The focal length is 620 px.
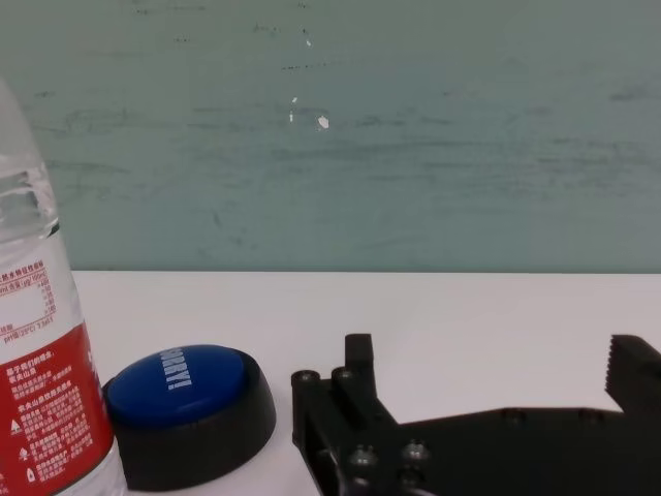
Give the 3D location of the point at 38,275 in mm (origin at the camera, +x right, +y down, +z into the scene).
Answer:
(-101, 6, 211)

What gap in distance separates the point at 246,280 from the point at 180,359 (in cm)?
22.0

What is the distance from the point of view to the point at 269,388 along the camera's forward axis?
1.058ft

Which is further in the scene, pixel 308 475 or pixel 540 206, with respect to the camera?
pixel 540 206

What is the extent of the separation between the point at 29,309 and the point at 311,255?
328 mm

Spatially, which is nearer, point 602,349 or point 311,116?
point 602,349

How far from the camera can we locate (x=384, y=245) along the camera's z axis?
1.659 ft

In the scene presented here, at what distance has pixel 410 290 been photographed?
0.469 metres

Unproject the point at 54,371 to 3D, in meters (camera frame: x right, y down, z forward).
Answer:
(-0.099, 0.040, 0.218)

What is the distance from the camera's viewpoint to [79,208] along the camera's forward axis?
573 millimetres

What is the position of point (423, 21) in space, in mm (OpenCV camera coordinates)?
(58, -164, 438)

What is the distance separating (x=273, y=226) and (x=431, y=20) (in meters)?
0.204

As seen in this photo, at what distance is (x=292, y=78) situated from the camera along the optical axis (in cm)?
47.7

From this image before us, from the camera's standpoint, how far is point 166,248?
0.563 m

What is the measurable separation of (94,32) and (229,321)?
26.3cm

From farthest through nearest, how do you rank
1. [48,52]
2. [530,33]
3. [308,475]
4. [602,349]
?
[48,52], [530,33], [602,349], [308,475]

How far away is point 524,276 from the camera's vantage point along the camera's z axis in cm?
47.4

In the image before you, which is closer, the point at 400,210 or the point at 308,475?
the point at 308,475

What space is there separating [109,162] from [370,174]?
232mm

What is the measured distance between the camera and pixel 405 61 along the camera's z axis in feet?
1.478

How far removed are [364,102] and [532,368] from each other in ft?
0.760

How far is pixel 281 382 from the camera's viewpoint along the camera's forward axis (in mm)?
359

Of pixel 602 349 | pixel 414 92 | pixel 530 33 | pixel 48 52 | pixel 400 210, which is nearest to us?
pixel 602 349
